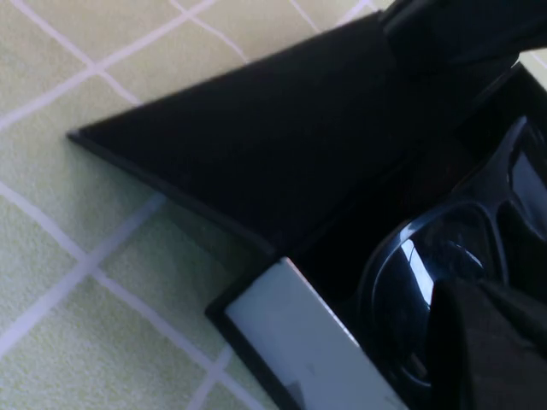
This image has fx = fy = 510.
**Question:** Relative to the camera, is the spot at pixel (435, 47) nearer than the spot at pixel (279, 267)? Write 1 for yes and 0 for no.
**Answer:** 0

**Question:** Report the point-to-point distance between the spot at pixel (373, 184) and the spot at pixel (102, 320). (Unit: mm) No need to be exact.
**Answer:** 82 mm

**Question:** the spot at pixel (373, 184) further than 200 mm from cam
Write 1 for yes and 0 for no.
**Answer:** 0

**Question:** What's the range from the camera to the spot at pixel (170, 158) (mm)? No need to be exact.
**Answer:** 134 mm

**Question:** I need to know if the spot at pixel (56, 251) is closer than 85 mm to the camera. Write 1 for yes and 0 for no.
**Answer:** 0

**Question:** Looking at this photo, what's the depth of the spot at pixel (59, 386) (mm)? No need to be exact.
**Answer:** 108 mm

